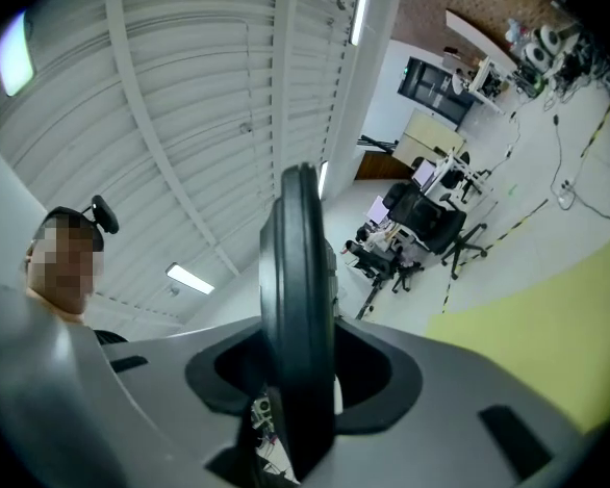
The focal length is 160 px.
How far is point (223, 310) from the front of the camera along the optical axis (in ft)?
10.158

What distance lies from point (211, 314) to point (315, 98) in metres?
4.683

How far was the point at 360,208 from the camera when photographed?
16.089ft

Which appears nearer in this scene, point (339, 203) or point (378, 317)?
point (378, 317)

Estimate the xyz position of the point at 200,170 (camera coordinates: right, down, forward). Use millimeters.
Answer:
(-1210, -861, 1527)

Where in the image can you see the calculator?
(298, 314)

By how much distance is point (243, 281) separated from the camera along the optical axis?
3491mm

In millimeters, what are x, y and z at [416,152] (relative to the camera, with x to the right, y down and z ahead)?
(3550, -2899, 3978)

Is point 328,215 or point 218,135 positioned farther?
point 328,215

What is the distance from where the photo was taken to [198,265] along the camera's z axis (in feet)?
8.097

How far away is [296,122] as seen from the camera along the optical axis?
2.166 m

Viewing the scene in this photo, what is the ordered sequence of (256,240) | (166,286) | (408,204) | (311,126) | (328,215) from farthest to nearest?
1. (328,215)
2. (256,240)
3. (311,126)
4. (166,286)
5. (408,204)

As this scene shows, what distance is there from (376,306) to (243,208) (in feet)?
10.322

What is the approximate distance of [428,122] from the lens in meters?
3.176

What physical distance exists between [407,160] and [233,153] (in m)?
5.326

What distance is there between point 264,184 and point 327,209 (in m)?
2.519

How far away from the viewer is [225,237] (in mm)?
2663

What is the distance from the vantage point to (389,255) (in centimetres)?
226.3
